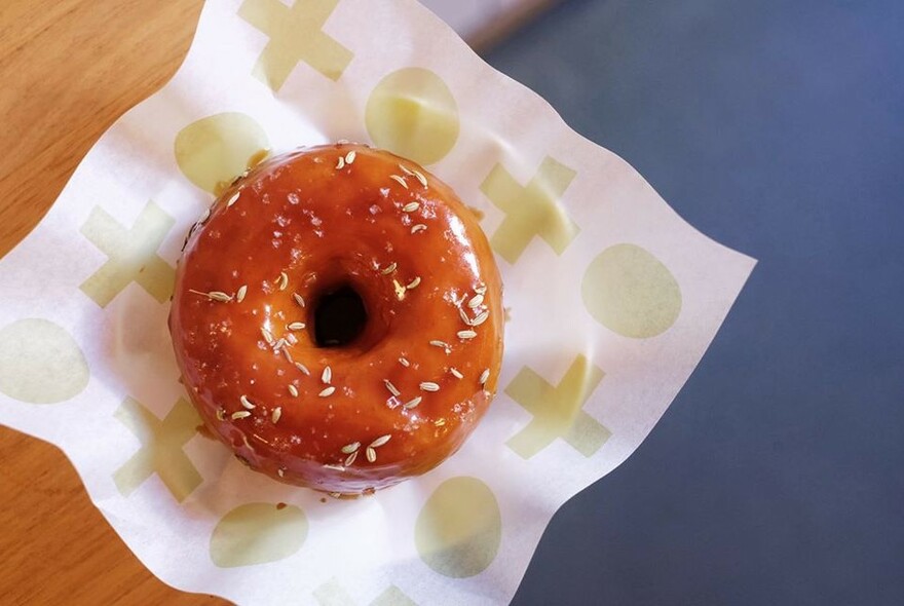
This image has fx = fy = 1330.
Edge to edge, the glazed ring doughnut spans 0.09 m.
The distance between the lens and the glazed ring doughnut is 0.38 m.
